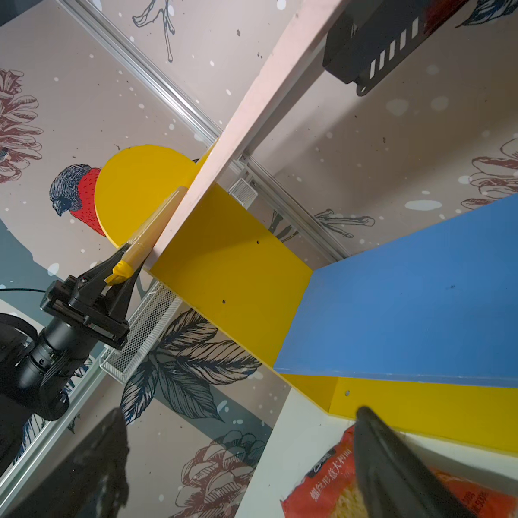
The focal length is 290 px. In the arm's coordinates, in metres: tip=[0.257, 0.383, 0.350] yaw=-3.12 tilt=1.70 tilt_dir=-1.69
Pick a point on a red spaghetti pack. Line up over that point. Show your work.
Red spaghetti pack: pixel (326, 495)
Where the gripper would land: below the picture
Error right in the picture ≈ -0.139 m
Error up in the picture ≈ 0.198 m
Picture right, in the arm's axes = (cos(yaw), sin(yaw)) = (cos(-3.12), sin(-3.12)) = (-1.000, -0.022)
Picture up, in the arm's axes = (-sin(yaw), cos(yaw)) = (0.022, -1.000)
Move = error right · picture right + error up · picture up = -0.139 · (-1.000, -0.022) + 0.198 · (0.022, -1.000) = (0.143, -0.195) m
New position = tip + move = (0.257, 0.383) + (0.143, -0.195) = (0.400, 0.188) m
Length of the move = √(0.143² + (-0.195)²) = 0.242 m
Already lined up (within 0.02 m)? 0.242 ≥ 0.02, so no
